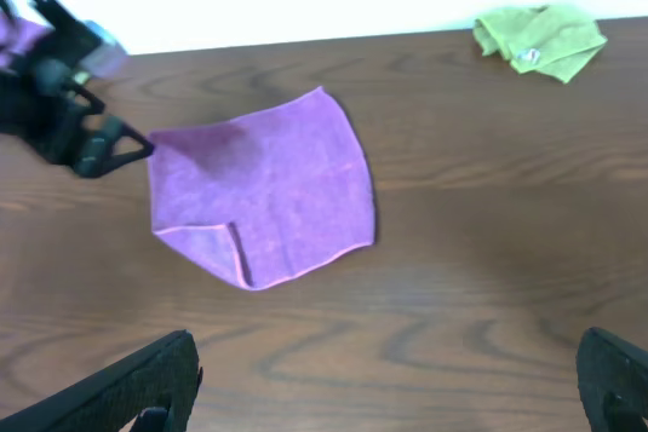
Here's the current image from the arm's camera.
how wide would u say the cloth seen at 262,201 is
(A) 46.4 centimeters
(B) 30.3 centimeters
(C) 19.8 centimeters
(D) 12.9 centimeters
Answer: B
